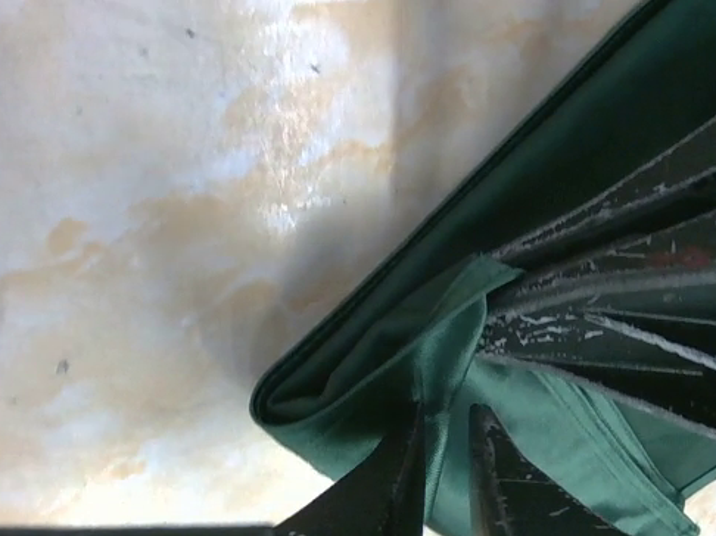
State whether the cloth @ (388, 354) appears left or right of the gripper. left
